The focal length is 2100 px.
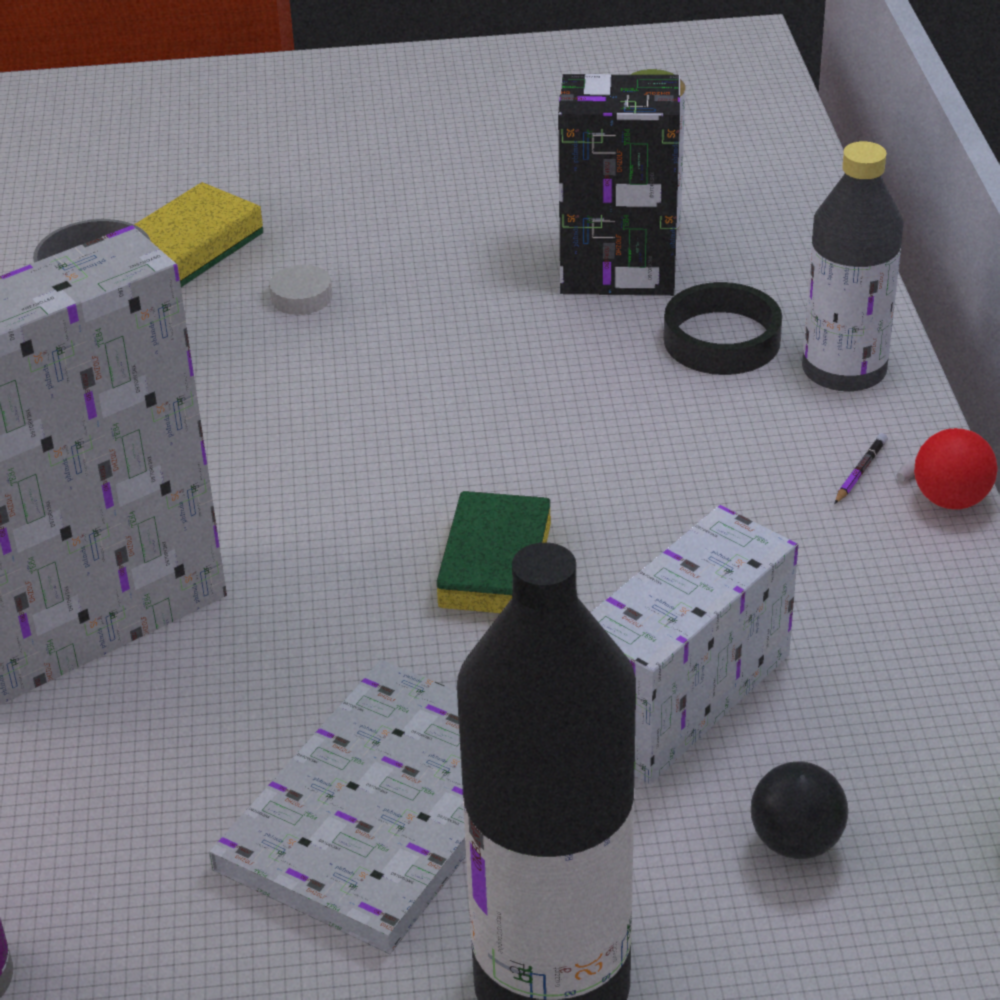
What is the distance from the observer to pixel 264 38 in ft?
7.40

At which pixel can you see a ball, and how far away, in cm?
[955,468], 144.1 cm

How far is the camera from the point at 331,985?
1.18m

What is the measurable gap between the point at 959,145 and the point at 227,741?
768 mm

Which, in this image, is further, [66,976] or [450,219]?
[450,219]

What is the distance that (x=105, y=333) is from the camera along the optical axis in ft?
4.11

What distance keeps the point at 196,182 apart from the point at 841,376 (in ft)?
2.02

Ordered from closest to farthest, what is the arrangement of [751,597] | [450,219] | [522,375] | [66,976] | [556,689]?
[556,689]
[66,976]
[751,597]
[522,375]
[450,219]

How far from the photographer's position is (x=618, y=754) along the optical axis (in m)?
1.02

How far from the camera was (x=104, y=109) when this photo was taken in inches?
76.77

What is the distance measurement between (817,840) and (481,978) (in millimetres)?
213

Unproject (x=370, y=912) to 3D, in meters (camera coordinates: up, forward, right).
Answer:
(-0.235, 1.196, -0.074)

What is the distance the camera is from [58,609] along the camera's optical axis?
4.406 ft

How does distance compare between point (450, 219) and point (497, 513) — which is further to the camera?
point (450, 219)

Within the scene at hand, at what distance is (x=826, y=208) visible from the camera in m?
1.52

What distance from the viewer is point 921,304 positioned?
1.82m

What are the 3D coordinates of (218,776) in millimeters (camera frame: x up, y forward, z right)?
(-171, 1303, -174)

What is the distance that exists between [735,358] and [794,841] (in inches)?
19.47

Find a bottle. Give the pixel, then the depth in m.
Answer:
(853, 276), 1.521 m
